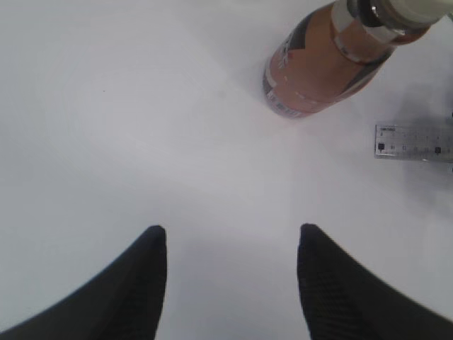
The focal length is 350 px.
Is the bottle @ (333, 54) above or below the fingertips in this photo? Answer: In the photo, the bottle @ (333, 54) is above the fingertips.
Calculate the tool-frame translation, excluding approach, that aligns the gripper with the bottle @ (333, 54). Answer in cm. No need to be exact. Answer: The sideways and vertical offset from the gripper's axis to the bottle @ (333, 54) is 5 cm to the right and 6 cm up.
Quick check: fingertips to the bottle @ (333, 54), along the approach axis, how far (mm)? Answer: 89 mm from the fingertips.
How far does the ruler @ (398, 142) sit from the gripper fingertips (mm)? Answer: I estimate 230 mm.
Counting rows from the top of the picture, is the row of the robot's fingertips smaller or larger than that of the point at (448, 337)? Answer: The row number is smaller for the robot's fingertips.
